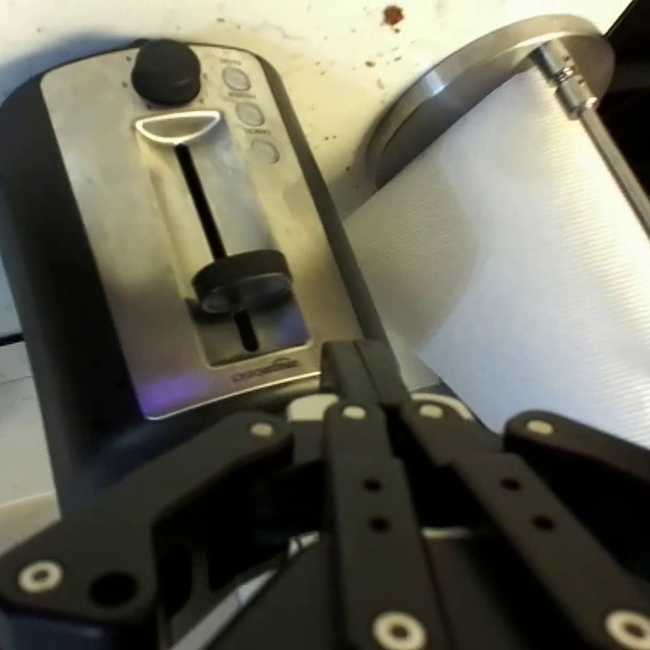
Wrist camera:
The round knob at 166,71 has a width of 3 centimeters.
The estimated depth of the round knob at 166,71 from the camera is 27 centimeters.
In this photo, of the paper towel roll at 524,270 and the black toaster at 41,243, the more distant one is the paper towel roll.
